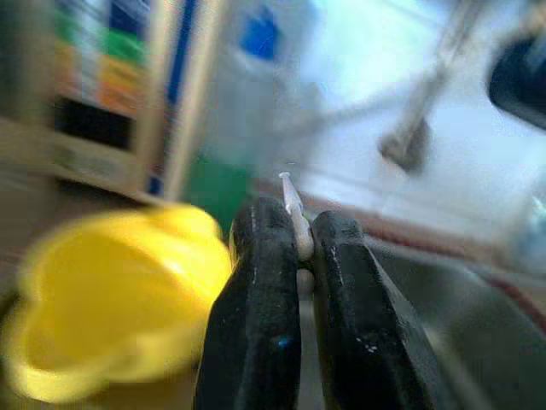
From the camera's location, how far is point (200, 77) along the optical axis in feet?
0.918

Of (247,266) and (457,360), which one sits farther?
(457,360)

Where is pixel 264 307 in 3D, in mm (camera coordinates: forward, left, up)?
(60, 2, -18)

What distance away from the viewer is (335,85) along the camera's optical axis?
0.475 m

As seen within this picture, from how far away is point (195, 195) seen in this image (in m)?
0.331

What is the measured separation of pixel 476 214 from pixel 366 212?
0.198 m

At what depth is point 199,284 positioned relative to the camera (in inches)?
9.80

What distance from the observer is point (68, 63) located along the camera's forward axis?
258 millimetres

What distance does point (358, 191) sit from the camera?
548mm

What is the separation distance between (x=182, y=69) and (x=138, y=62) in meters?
0.034

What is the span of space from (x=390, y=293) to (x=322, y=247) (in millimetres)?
20

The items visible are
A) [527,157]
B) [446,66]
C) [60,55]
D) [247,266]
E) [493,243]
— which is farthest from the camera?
[493,243]

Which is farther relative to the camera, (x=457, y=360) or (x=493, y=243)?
(x=493, y=243)

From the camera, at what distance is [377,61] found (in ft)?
1.533

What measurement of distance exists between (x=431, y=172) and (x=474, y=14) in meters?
0.220

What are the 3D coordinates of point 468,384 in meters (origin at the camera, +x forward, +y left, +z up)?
(0.506, -0.282, -0.269)

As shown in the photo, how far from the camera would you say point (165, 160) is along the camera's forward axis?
309mm

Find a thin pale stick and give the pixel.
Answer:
(294,214)
